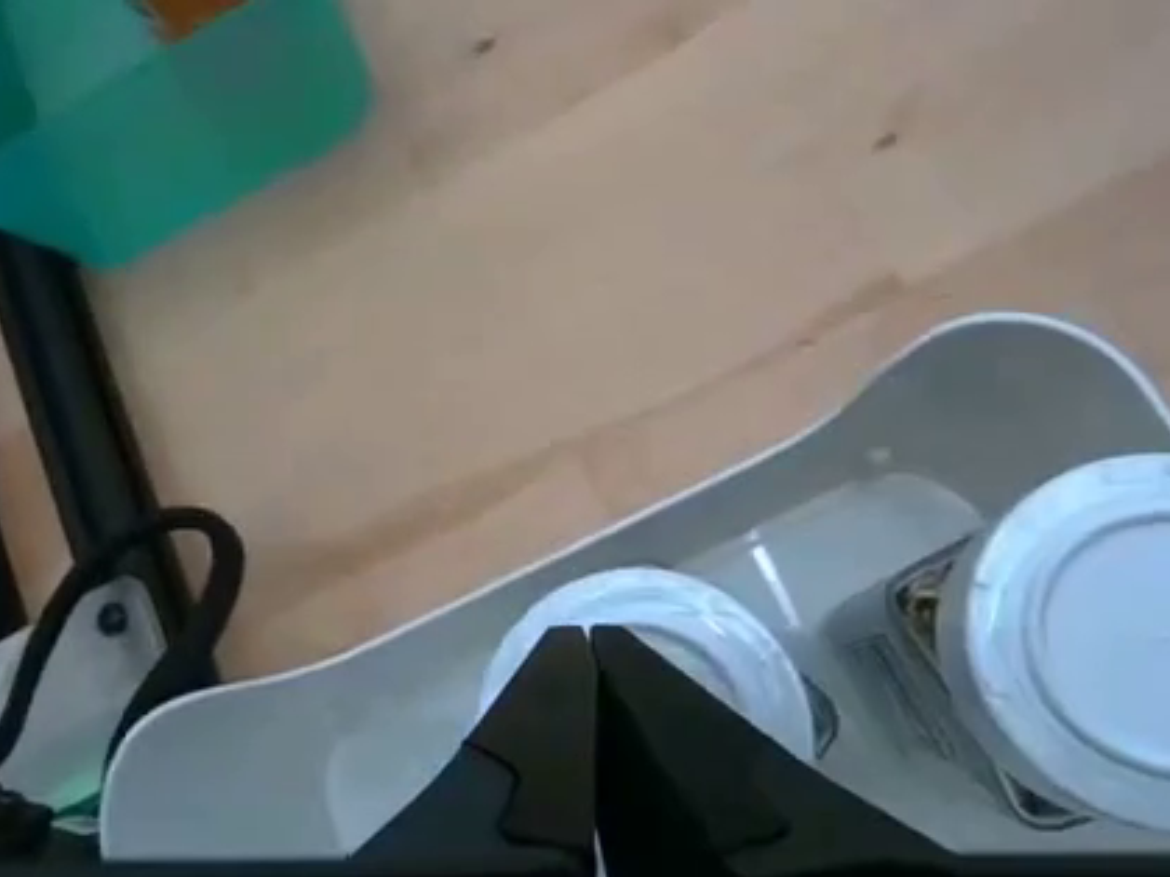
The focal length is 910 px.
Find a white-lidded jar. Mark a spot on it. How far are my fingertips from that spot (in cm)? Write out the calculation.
Where the fingertips would meet: at (574, 670), depth: about 11.0 cm
White-lidded jar: at (1157, 613), depth: about 10.8 cm
Ahead = object depth - fingertip depth = 10.8 - 11.0 = -0.2 cm
Right of the fingertips: about 7.1 cm
Down from the fingertips: about -0.7 cm
Straight-line distance = sqrt(ahead^2 + right^2 + down^2) = sqrt((-0.2)^2 + 7.1^2 + (-0.7)^2) = 7.1 cm
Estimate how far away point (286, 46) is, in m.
0.240
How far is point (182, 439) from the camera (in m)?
0.275
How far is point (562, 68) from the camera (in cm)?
26.0
